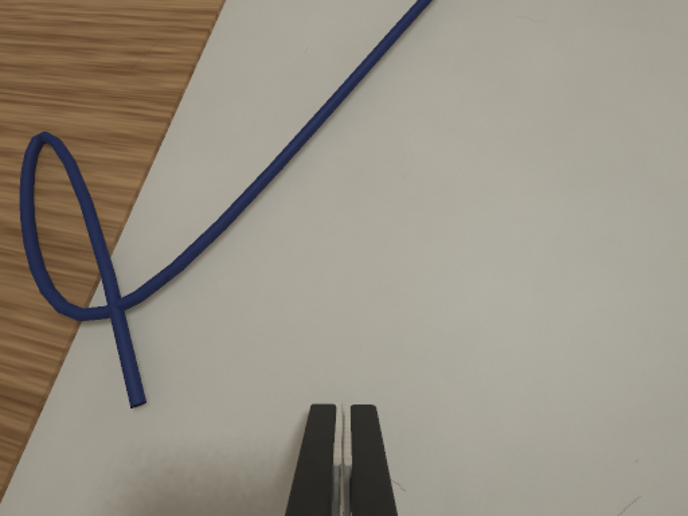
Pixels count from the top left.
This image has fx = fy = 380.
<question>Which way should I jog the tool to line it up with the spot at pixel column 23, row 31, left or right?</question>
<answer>left</answer>
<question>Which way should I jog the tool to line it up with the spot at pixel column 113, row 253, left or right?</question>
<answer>left</answer>
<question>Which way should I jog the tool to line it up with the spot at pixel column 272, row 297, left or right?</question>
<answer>left</answer>
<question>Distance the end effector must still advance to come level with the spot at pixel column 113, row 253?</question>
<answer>0.041 metres</answer>
